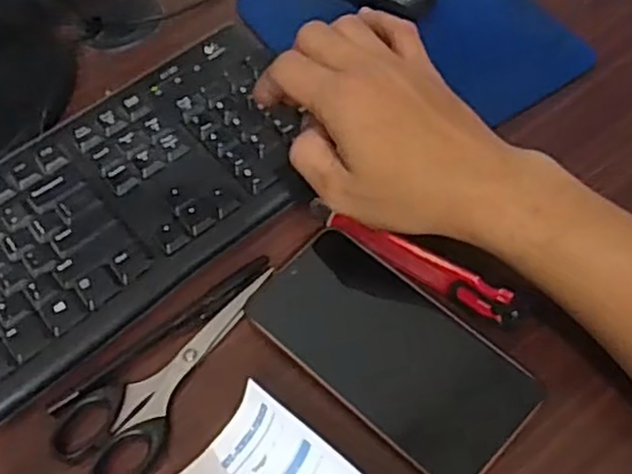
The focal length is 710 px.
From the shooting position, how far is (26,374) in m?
0.396

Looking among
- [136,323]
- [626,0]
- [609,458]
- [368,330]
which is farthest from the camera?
[368,330]

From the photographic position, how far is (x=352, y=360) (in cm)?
83.4

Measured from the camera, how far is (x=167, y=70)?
20.15 inches

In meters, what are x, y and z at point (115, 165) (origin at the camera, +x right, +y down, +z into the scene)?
(-0.126, -0.043, 0.464)

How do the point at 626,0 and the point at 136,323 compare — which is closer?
the point at 136,323

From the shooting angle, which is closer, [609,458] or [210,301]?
[609,458]

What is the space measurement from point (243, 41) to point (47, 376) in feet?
0.861

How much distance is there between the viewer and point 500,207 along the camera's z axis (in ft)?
1.121

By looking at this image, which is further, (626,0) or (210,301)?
(626,0)

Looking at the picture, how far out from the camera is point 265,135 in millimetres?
462

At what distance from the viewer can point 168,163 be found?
0.461 meters

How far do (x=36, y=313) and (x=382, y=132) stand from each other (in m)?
0.220

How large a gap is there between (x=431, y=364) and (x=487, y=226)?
0.486 m

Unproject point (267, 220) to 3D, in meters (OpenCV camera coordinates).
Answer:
(-0.029, -0.009, 0.434)

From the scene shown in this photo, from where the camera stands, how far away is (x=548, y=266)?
33.4 centimetres

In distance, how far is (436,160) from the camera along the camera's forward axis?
0.354 metres

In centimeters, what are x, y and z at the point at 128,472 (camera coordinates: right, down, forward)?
(-9.8, 12.5, 36.9)

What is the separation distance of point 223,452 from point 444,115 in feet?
0.689

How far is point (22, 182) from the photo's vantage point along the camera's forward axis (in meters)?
0.465

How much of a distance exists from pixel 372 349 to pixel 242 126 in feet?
1.411

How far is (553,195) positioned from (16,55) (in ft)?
1.333

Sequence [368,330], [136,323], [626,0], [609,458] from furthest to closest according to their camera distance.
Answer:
[368,330]
[626,0]
[136,323]
[609,458]
